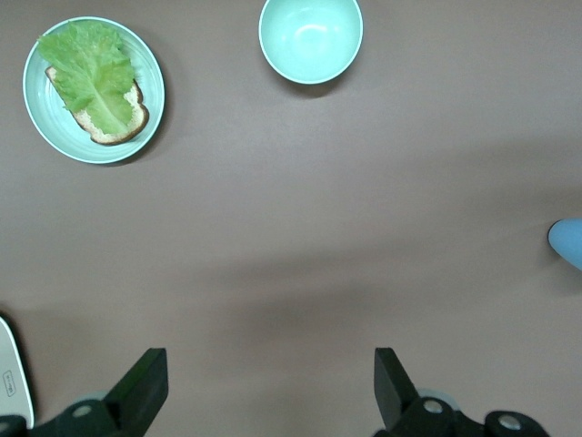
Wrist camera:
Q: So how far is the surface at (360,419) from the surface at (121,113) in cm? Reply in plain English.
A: The surface at (121,113) lies at a distance from the surface at (360,419) of about 59.6 cm.
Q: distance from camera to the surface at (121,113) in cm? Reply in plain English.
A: From the lens, the surface at (121,113) is about 47.9 cm away.
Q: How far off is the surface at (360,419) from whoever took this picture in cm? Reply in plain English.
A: In this image, the depth of the surface at (360,419) is roughly 57.9 cm.
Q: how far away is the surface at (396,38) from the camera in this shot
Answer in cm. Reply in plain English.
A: From the lens, the surface at (396,38) is about 49.6 cm away.
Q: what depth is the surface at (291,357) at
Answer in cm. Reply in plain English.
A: Relative to the camera, the surface at (291,357) sits at a depth of 56.4 cm.
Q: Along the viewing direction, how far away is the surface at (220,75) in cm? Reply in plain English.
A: The z-distance from the camera to the surface at (220,75) is 50.5 cm.
